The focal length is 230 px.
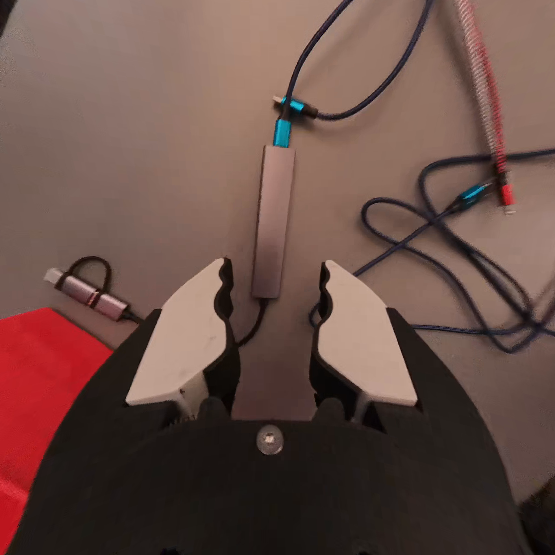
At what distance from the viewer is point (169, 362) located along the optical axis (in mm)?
70

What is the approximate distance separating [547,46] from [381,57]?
0.11 metres

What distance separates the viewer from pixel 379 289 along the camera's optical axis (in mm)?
187

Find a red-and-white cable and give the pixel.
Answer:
(486, 105)

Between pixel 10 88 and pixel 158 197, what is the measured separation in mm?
109

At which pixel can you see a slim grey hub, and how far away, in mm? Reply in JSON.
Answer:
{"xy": [271, 222], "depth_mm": 169}

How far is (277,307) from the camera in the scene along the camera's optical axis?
0.622ft

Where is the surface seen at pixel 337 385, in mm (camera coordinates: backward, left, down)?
(-67, -17, 31)

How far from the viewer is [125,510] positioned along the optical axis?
4.1 centimetres

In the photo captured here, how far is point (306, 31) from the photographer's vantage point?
5.75 inches

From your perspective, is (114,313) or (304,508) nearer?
(304,508)

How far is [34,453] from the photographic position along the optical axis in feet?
0.36

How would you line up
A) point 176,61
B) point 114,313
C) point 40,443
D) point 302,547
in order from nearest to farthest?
point 302,547 → point 40,443 → point 176,61 → point 114,313

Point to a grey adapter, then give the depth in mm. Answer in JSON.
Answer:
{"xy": [90, 295], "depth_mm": 177}

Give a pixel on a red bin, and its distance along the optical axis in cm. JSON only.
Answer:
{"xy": [36, 375], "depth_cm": 13.8}

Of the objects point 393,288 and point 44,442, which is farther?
point 393,288

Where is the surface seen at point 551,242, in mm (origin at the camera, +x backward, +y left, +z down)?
(-180, -212, -27)

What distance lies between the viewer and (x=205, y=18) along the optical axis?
0.470 feet

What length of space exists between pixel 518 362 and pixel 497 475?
0.756ft

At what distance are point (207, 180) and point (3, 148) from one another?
0.453ft

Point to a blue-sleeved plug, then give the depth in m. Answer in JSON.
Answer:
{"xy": [282, 135], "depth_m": 0.150}

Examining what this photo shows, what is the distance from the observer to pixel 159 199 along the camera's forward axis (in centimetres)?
16.8
